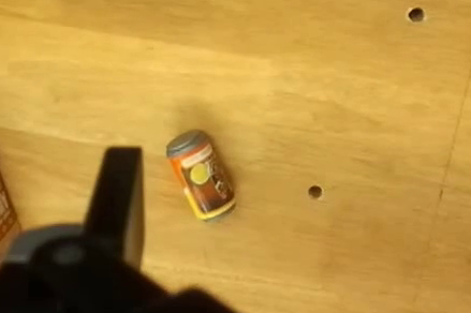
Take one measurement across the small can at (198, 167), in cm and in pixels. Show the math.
Real size ≈ 5.8 cm
Edges: (181, 133), (222, 214)
Apparent size = √((222 - 181)² + (214 - 133)²) = 91 px
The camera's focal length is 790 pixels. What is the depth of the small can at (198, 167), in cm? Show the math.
Depth = focal length · real size / apparent size = 790 · 5.8 / 91 = 50.4 cm
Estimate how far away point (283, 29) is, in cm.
49.5
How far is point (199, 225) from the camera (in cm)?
53.7
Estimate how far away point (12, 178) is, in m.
0.541
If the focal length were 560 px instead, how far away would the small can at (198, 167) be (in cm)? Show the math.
Depth = focal length · real size / apparent size = 560 · 5.8 / 91 = 35.7 cm
